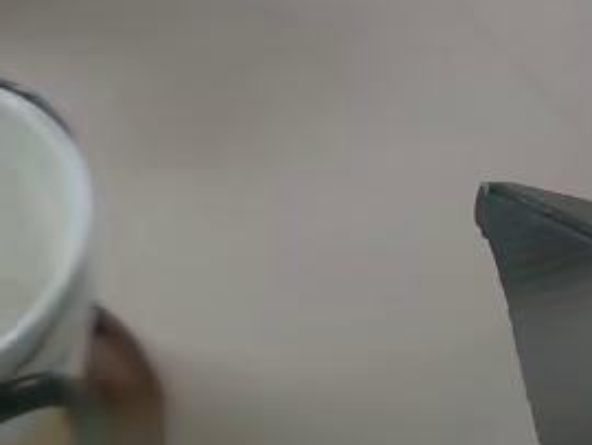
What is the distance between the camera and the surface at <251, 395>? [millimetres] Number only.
279
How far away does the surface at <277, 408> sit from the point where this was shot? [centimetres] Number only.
27.7
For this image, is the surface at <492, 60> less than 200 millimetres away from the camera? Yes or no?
no
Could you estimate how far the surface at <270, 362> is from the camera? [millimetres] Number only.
285
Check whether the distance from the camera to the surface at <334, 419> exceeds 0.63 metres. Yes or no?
no
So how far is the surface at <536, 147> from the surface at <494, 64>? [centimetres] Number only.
4.3
